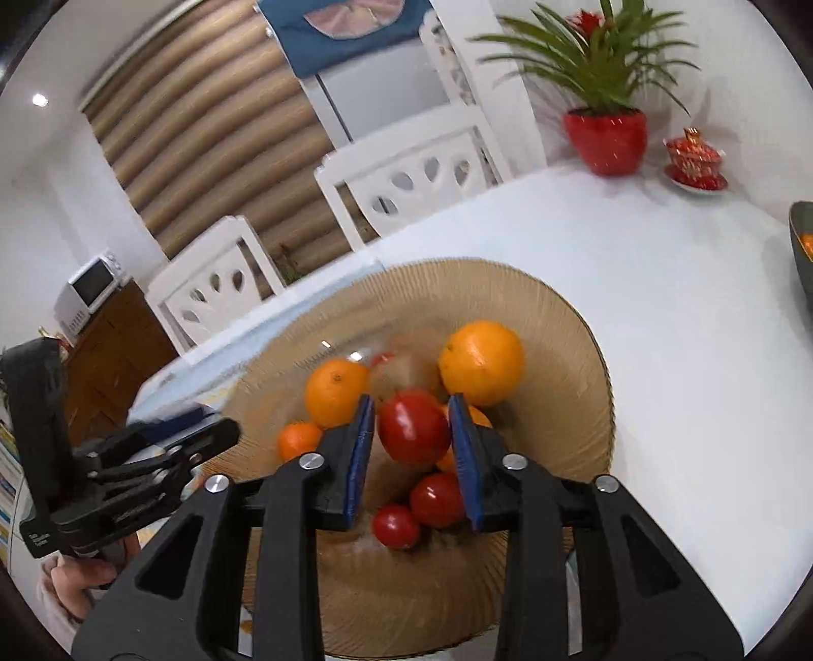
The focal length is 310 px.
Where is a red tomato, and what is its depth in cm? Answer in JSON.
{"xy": [414, 432], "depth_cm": 10.6}
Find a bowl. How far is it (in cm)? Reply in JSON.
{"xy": [559, 315], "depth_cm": 16.6}
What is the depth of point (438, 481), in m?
0.160
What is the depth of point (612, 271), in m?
0.274
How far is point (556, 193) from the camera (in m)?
0.432
